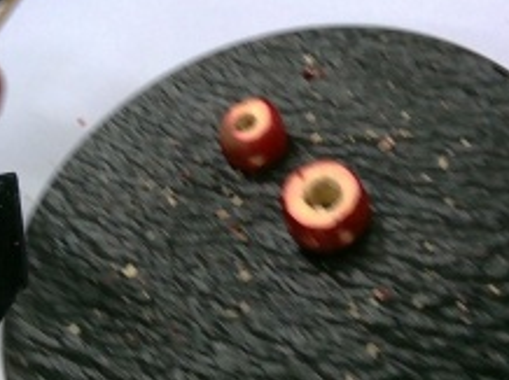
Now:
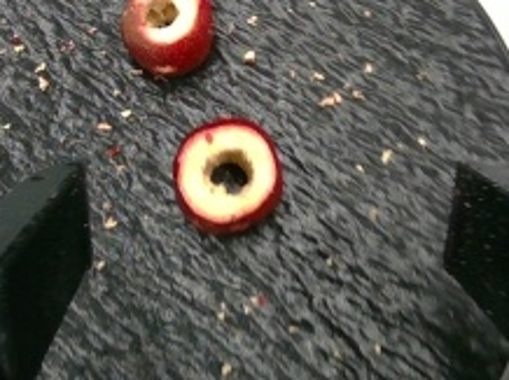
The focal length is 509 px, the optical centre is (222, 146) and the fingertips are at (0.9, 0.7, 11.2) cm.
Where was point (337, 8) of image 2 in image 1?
[369, 90]
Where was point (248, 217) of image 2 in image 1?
[349, 220]
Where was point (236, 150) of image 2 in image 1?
[323, 177]
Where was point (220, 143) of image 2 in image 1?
[310, 176]
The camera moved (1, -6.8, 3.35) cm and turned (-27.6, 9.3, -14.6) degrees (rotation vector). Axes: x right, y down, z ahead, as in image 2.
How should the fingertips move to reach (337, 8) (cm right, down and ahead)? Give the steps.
Match in image 1: (369, 90)
Lens distortion: small
Without the rotation = (369, 90) rotated by (27.6, -9.3, 14.6) degrees = (344, -147)
Disparity in y = -147 - 8 = -155 px
Pixels from centre = -147 - 146 = -293 px
Depth = (focal length * move down - pixels from centre * move ahead) / disparity = (509 * (-6.8) - (-293) * 3.35) / (-155) = (-3461.2 - (-981.55)) / (-155) = -2479.65 / (-155) = 16.0 cm
Right of the camera = (x - centre x) * depth / focal length = (337 - 222) * 16.0 / 509 = 3.6 cm
Down from the camera = (y - centre y) * depth / focal length = (8 - 146) * 16.0 / 509 = -4.3 cm
From the fingertips = (right, down, depth) - fingertips = (3.6, -4.3, 16.0) - (0.9, 0.7, 11.2) = (2.7, -5.0, 4.8) cm
Between the fingers? no
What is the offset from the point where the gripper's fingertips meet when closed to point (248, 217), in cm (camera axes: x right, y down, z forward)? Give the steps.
Match in image 1: (349, 220)
Lens distortion: small
Without the rotation = (349, 220) rotated by (27.6, -9.3, 14.6) degrees = (275, -9)
Disparity in y = -9 - 217 = -226 px
Pixels from centre = -9 - 146 = -155 px
Depth = (focal length * move down - pixels from centre * move ahead) / disparity = (509 * (-6.8) - (-155) * 3.35) / (-226) = (-3461.2 - (-519.25)) / (-226) = -2941.95 / (-226) = 13.0 cm
Right of the camera = (x - centre x) * depth / focal length = (248 - 222) * 13.0 / 509 = 0.7 cm
Down from the camera = (y - centre y) * depth / focal length = (217 - 146) * 13.0 / 509 = 1.8 cm
From the fingertips = (right, down, depth) - fingertips = (0.7, 1.8, 13.0) - (0.9, 0.7, 11.2) = (-0.2, 1.1, 1.8) cm
Between the fingers? maybe
